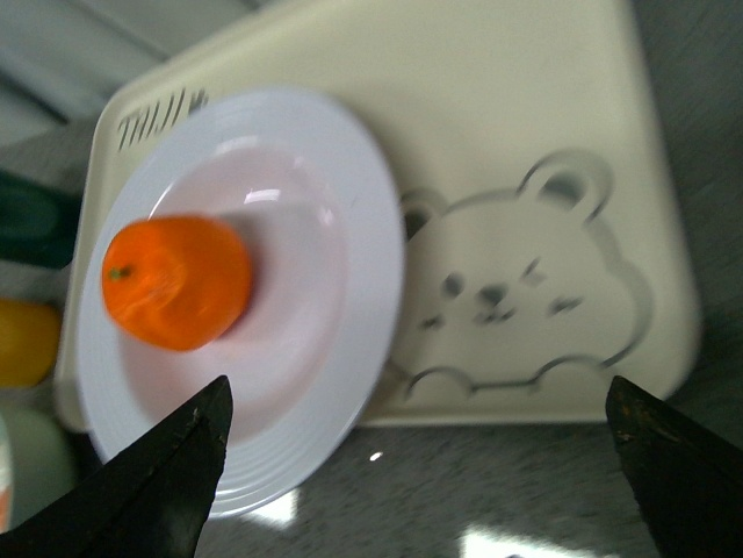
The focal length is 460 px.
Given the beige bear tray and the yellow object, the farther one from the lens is the yellow object.
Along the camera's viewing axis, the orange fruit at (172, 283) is 8.7 inches out.
